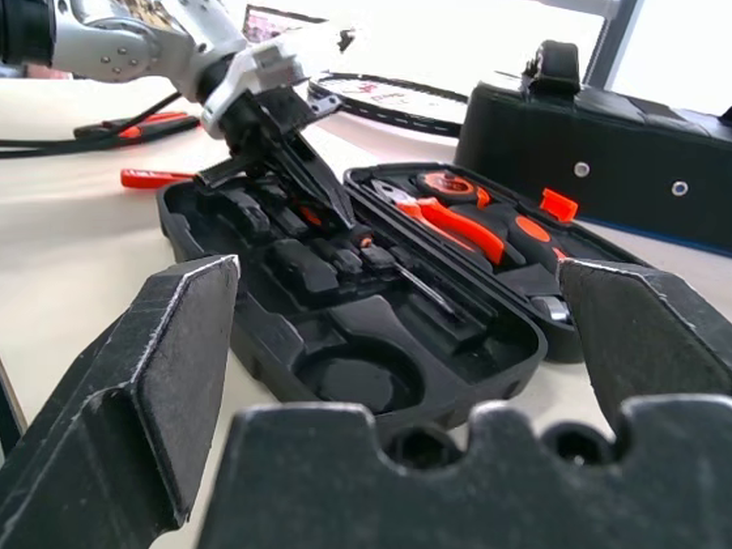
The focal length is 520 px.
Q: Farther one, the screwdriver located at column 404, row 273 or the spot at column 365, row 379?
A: the screwdriver located at column 404, row 273
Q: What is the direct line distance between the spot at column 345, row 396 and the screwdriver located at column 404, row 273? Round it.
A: ~10 cm
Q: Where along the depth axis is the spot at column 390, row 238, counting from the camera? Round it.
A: ~32 cm
